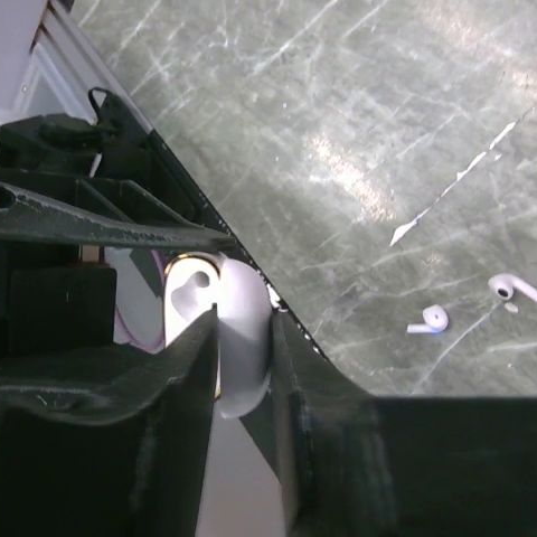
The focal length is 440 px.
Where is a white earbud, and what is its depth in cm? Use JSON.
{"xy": [502, 284], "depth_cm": 27.0}
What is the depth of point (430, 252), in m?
0.310
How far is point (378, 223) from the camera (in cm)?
33.1
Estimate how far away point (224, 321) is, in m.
0.140
